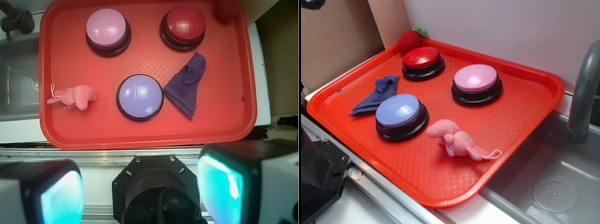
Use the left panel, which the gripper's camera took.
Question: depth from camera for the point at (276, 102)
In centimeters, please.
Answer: Around 28.0 cm.

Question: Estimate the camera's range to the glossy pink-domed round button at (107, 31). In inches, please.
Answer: Roughly 10.4 in.

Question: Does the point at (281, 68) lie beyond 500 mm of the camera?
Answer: No.

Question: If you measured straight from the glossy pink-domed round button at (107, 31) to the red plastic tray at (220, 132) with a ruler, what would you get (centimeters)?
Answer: Roughly 27.6 cm in a straight line.

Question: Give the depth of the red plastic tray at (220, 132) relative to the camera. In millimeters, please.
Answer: 289 mm from the camera.

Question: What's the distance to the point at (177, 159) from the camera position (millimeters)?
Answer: I'd estimate 276 mm.

